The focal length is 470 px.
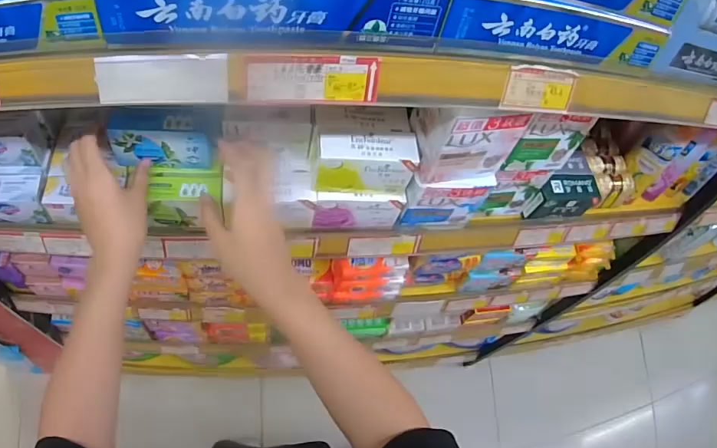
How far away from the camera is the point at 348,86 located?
12.93 inches

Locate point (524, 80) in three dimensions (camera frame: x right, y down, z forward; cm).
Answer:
(13.8, -11.0, 35.3)

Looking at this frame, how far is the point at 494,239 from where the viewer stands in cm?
62.3

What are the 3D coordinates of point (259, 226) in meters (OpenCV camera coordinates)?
(-0.087, 0.003, 0.412)

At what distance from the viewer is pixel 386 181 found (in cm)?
48.6

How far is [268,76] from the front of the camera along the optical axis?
31.2 centimetres

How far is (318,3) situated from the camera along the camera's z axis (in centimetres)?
27.6

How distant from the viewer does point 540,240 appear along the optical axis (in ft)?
2.089

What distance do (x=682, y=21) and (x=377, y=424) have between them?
0.463 metres

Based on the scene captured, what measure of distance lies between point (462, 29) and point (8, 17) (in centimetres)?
31.9

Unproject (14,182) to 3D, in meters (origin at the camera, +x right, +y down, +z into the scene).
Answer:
(-0.380, -0.038, 0.423)

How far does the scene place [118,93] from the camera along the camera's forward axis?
0.966ft

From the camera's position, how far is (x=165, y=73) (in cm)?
29.3

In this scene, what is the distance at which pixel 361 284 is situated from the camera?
76.1 centimetres
